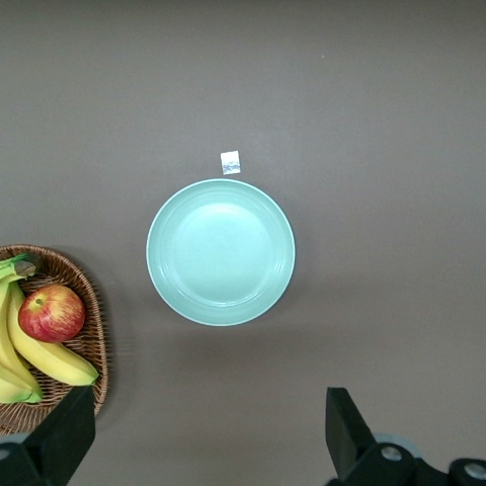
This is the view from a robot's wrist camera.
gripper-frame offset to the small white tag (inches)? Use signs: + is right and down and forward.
0.0, -6.0, 15.3
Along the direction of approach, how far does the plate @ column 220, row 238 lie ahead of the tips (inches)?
15.1
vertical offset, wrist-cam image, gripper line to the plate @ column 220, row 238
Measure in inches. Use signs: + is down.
-1.6
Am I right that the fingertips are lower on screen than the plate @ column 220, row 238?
yes
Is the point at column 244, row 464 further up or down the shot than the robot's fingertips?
down
